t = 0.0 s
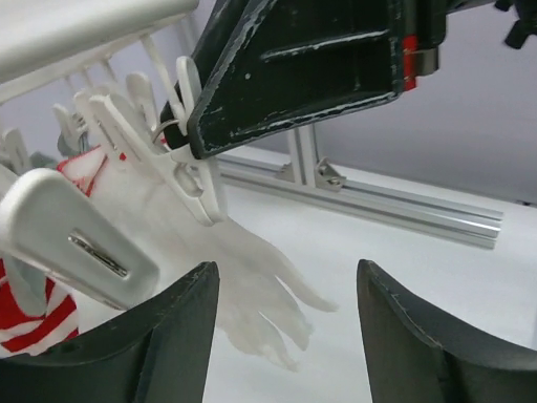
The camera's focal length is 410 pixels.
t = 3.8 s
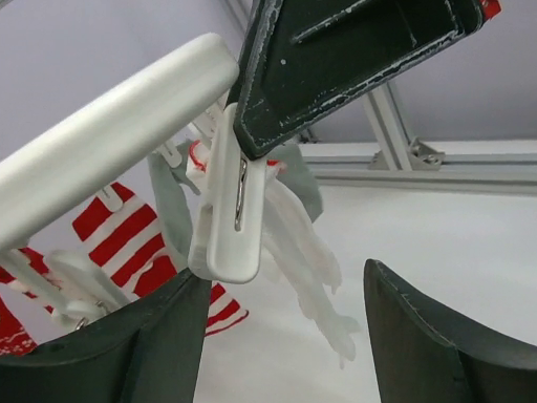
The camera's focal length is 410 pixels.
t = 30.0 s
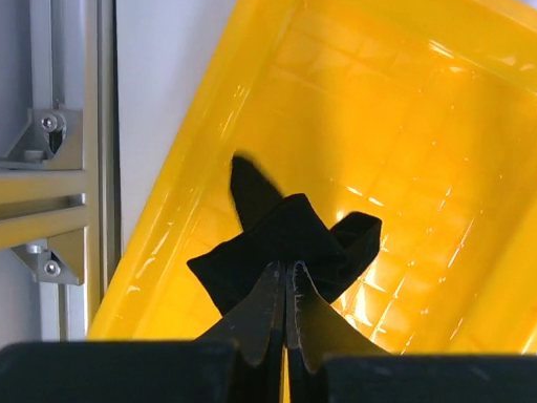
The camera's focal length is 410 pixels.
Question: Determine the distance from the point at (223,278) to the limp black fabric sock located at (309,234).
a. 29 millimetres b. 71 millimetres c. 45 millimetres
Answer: c

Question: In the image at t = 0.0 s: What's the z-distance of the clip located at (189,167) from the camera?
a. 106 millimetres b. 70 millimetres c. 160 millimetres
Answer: c

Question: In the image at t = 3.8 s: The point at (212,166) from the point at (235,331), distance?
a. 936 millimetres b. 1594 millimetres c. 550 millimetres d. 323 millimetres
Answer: c

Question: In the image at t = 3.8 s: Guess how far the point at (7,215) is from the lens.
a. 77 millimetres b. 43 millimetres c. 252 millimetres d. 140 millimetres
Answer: a

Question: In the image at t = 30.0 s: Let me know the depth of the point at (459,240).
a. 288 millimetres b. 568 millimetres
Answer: a

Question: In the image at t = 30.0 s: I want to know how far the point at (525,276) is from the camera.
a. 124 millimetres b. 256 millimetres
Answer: b

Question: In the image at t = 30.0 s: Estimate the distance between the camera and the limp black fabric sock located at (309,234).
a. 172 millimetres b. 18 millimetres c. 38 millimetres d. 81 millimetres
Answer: a

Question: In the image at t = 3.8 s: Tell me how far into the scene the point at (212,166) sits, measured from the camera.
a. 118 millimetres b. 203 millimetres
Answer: a

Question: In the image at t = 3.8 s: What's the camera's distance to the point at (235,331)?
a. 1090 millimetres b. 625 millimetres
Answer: b

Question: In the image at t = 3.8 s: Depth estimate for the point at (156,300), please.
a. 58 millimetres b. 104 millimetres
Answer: b

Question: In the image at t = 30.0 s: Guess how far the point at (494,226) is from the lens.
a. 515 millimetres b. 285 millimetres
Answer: b

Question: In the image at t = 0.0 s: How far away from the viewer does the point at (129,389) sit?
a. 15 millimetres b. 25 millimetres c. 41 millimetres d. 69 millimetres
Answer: d

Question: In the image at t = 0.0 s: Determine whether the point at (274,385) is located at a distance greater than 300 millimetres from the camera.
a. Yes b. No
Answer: a

